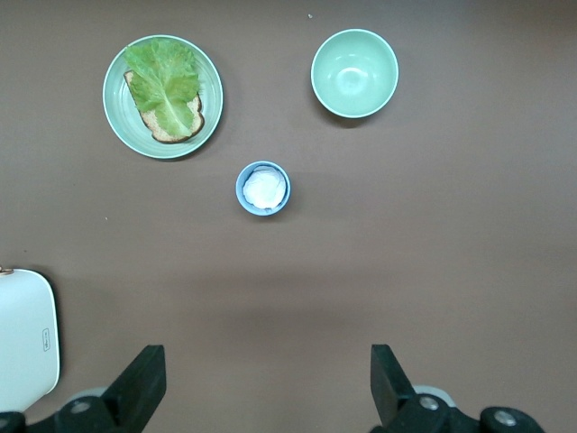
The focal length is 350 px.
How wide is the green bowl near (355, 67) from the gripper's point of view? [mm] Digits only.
135
